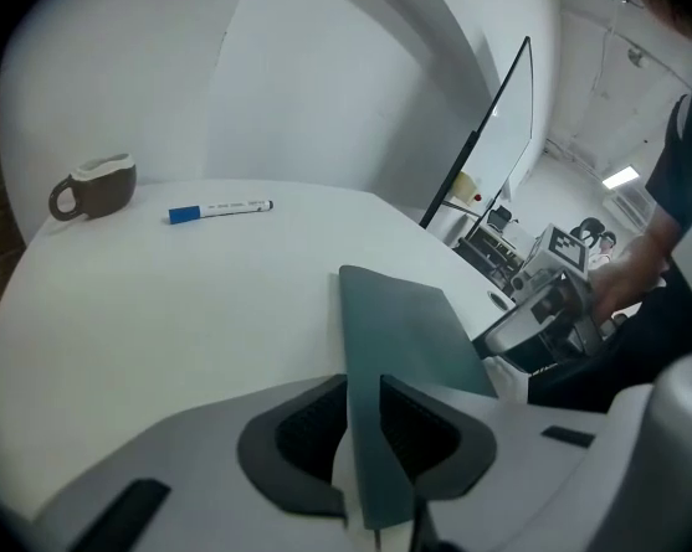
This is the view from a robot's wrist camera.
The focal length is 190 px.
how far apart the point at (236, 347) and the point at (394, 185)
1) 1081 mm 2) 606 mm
1)
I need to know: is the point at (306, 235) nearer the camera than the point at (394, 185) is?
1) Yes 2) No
1)
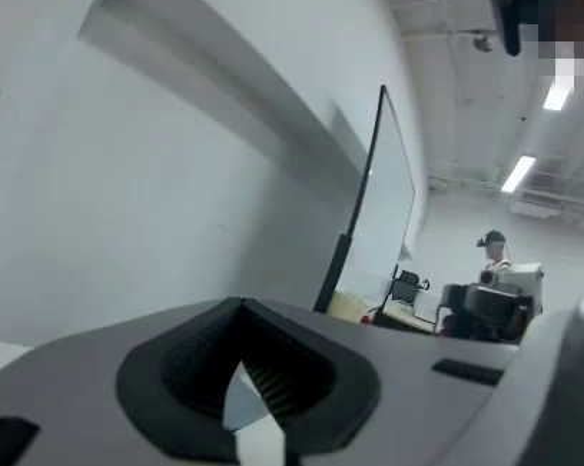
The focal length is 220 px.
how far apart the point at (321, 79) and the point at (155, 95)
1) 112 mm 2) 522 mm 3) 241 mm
2)
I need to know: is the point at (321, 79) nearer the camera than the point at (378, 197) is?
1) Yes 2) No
1)
